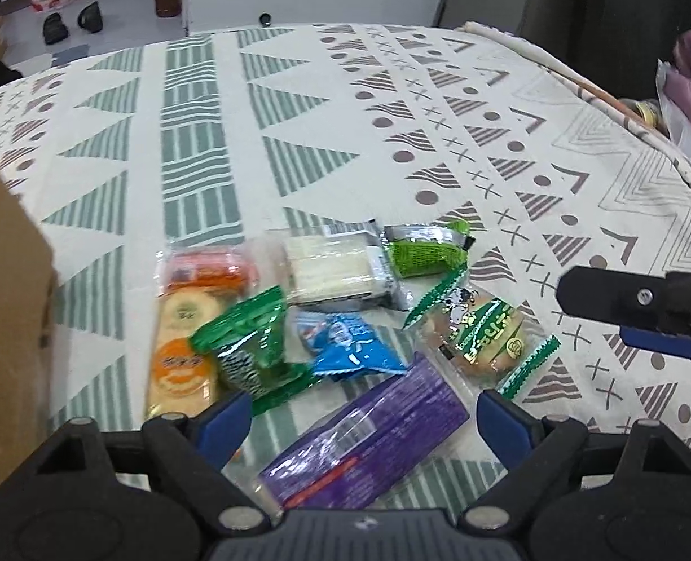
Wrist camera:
the spot at column 115, row 27 vs the spot at column 369, row 182 closest - the spot at column 369, row 182
the spot at column 364, row 269 → the spot at column 514, row 340 length - 0.094 m
the spot at column 258, row 208 camera distance - 0.282 m
camera depth of the spot at column 514, row 340 - 0.220 m
the spot at column 454, row 211 camera distance - 0.305 m
